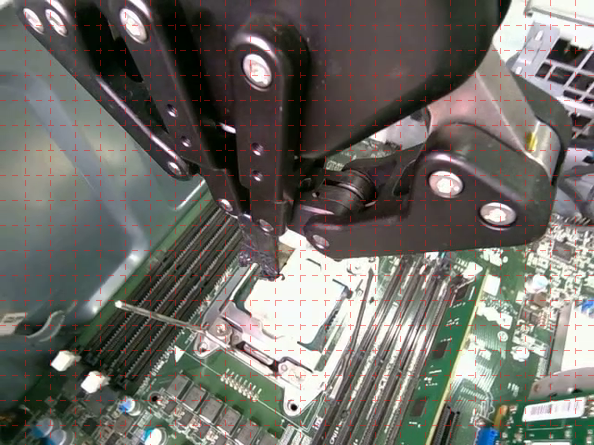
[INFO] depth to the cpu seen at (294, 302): 20 centimetres
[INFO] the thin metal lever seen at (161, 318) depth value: 16 centimetres
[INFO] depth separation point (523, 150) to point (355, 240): 3 centimetres
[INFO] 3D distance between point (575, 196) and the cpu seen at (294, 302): 20 centimetres
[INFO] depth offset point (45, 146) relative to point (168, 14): 8 centimetres
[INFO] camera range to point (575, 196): 25 centimetres
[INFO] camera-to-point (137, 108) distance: 10 centimetres
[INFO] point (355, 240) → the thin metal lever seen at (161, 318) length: 10 centimetres
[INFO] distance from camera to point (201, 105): 8 centimetres
